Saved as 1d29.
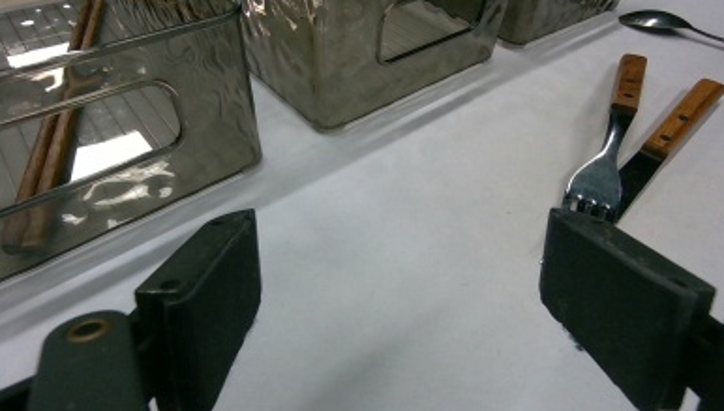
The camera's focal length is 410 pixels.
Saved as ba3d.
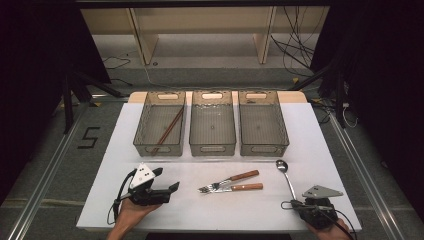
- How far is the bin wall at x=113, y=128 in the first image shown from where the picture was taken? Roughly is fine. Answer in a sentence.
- The z-distance from the camera to the bin wall at x=113, y=128 in the first image shown is 217 millimetres.
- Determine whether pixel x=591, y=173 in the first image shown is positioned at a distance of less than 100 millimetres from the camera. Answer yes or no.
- no
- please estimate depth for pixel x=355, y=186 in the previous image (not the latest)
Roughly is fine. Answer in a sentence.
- Pixel x=355, y=186 in the previous image (not the latest) lies at roughly 200 millimetres from the camera.
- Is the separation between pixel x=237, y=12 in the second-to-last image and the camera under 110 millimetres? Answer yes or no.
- no
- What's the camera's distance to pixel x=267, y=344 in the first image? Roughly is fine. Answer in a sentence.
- Relative to the camera, pixel x=267, y=344 in the first image sits at a depth of 146 millimetres.
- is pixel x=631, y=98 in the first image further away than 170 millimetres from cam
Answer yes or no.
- yes
